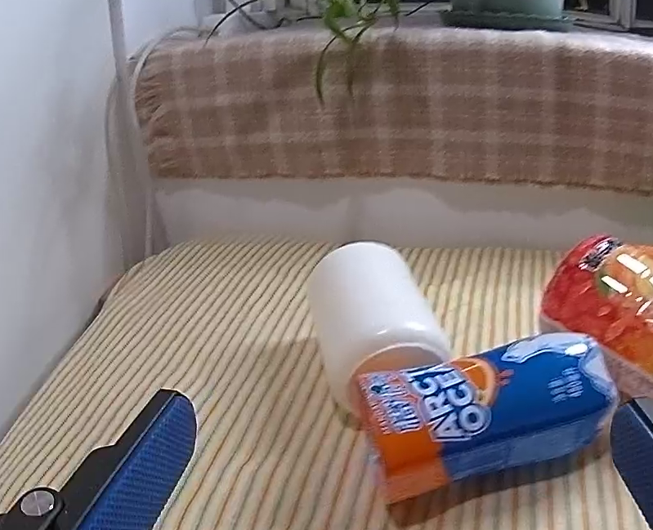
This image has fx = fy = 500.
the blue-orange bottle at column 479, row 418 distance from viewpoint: 20.8cm
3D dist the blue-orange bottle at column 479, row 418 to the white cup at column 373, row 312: 8.6cm
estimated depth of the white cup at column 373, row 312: 27.0cm
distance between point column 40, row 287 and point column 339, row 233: 29.2cm
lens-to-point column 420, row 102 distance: 41.0cm
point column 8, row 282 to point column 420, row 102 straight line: 37.9cm
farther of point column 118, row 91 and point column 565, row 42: Point column 118, row 91
